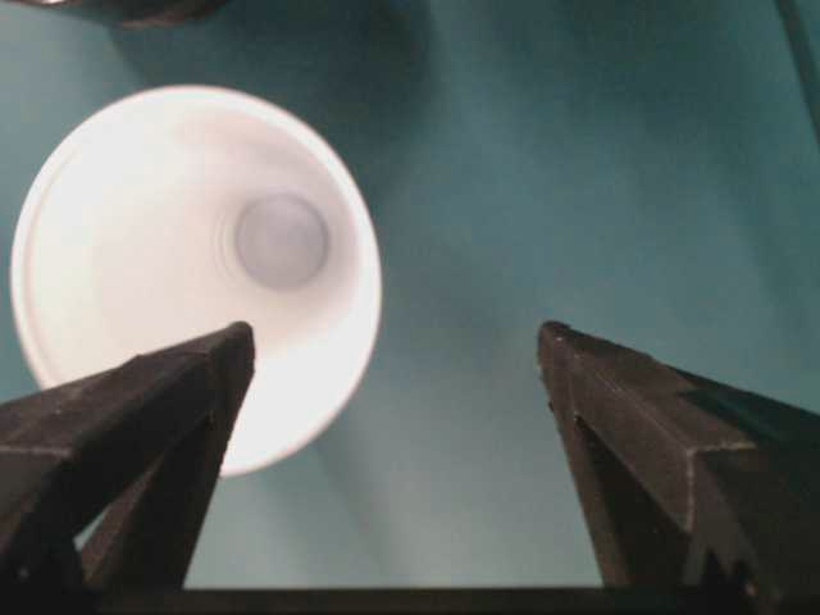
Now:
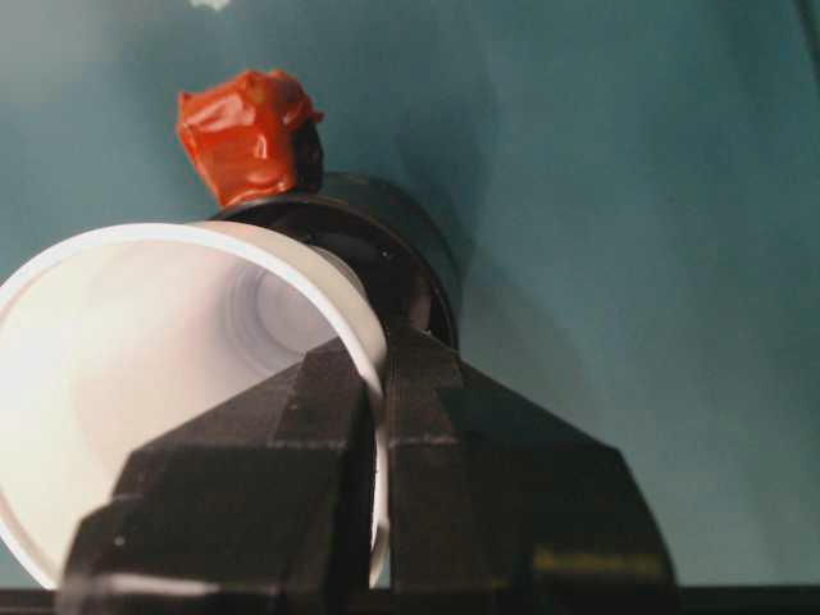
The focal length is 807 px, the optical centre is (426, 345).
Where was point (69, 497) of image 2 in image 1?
out of view
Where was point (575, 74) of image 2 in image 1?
out of view
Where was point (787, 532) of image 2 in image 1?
[684, 183]
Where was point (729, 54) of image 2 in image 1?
out of view
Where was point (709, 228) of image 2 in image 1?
out of view
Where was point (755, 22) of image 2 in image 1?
out of view
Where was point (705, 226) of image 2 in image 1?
out of view
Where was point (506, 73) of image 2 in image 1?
out of view
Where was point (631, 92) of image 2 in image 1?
out of view
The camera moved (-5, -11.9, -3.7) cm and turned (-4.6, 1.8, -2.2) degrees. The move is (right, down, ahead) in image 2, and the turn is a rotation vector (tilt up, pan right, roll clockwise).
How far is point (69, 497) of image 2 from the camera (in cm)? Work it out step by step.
Same point in image 1: out of view, so can't triangulate
Depth: about 13.1 cm
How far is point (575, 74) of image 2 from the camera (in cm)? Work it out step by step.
Same point in image 1: out of view, so can't triangulate
Depth: about 21.9 cm
